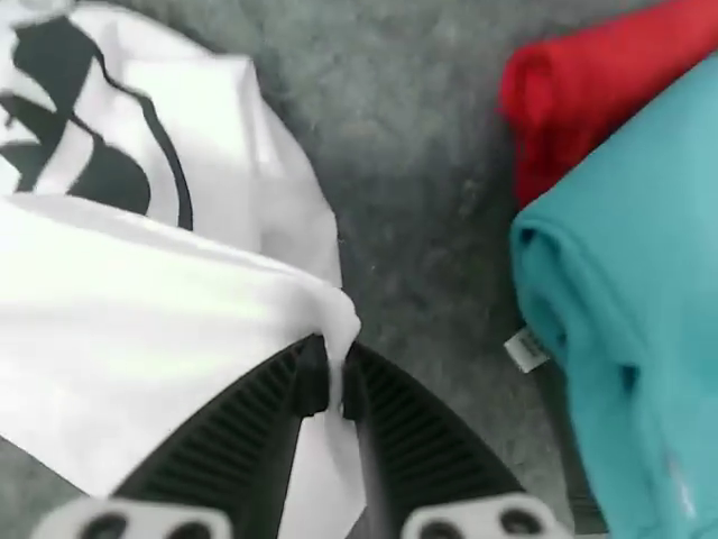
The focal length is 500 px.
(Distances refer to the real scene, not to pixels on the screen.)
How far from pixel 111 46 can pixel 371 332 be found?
0.14m

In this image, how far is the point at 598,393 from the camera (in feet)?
0.49

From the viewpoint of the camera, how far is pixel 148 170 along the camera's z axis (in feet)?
0.54

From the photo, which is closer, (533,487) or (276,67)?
(276,67)

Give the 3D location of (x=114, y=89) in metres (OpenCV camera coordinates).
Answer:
(-0.081, -0.058, 0.162)

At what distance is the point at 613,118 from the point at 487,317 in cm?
8.9

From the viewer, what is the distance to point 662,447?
0.486 ft

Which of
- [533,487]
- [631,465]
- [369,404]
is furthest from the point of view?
[533,487]

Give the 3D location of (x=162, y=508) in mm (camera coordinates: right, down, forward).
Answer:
(-29, 34, 72)

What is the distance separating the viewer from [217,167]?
0.17 meters

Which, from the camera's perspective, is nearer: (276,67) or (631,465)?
(631,465)

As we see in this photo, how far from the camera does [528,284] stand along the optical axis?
14.0 centimetres

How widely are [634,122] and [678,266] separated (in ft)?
0.14

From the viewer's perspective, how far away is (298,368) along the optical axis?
0.385ft

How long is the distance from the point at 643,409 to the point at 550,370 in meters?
0.06

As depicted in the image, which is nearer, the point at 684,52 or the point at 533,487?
the point at 684,52

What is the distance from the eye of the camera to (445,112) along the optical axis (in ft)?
0.67

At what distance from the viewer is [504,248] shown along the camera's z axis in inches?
8.39

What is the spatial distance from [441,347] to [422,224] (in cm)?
5.3

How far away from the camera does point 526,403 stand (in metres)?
0.22

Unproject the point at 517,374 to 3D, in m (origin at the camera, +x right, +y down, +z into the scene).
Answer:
(0.064, 0.045, 0.220)

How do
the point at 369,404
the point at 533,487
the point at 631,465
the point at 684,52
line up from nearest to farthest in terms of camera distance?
the point at 369,404, the point at 631,465, the point at 684,52, the point at 533,487
